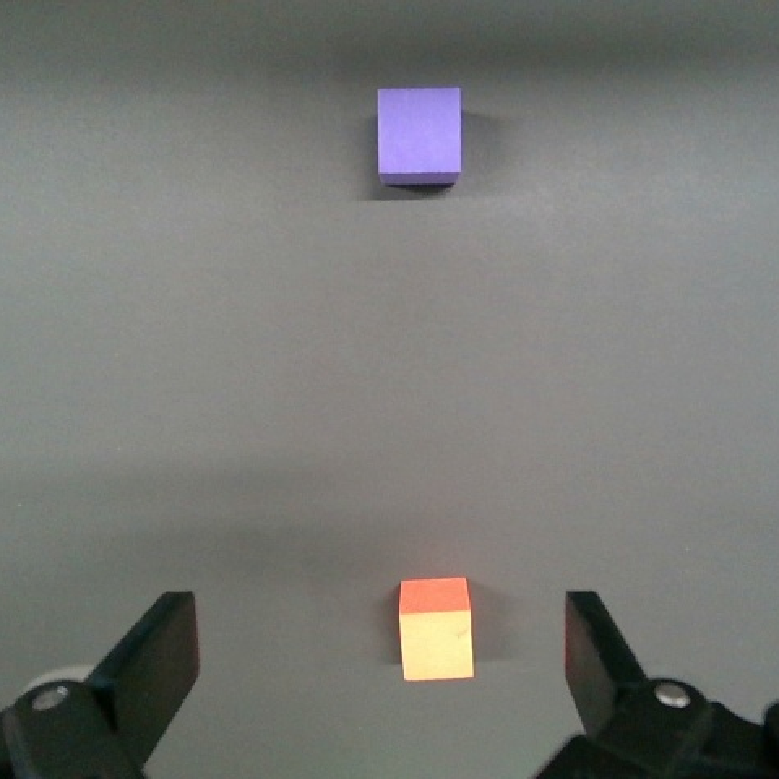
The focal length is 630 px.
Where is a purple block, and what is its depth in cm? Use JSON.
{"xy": [417, 120], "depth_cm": 46.6}
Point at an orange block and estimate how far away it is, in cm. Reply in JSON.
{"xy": [432, 604], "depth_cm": 54.2}
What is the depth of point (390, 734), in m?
0.612
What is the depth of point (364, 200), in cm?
53.2
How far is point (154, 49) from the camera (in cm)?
51.5
